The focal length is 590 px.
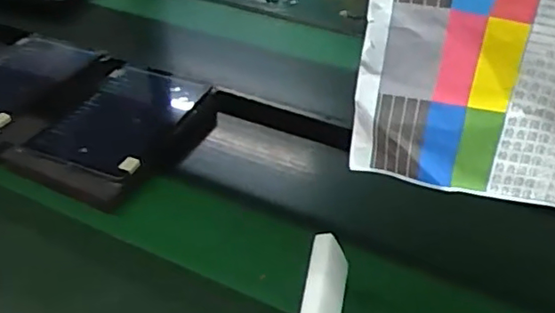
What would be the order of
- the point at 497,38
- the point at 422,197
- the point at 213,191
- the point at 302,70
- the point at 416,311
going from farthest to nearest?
1. the point at 302,70
2. the point at 422,197
3. the point at 213,191
4. the point at 416,311
5. the point at 497,38

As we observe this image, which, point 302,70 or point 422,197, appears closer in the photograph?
point 422,197

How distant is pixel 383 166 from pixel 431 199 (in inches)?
17.46

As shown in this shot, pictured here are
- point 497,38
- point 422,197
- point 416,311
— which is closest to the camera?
point 497,38

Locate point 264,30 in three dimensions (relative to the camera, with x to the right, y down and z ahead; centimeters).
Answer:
(-2.4, -23.7, 111.4)

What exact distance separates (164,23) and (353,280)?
0.649 metres

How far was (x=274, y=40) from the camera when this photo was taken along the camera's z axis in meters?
1.087

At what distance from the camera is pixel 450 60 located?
1.233ft

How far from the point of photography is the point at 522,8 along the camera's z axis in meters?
0.345

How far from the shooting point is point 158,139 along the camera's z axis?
0.798m

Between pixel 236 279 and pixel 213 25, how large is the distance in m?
0.594

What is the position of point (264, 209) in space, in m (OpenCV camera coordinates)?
(-0.016, 0.066, 0.735)

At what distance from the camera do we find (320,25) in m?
1.140

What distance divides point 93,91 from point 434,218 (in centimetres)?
51.2

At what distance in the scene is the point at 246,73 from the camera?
3.445 feet

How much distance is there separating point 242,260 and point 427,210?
0.289m

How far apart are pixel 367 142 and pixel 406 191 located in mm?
430

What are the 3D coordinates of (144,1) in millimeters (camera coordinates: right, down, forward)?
(-255, -297, 1135)

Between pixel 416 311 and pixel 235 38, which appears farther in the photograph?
pixel 235 38

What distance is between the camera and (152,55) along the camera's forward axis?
41.76 inches

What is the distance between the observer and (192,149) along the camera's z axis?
0.821 metres

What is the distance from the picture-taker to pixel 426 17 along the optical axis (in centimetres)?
36.8

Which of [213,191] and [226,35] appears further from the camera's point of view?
[226,35]
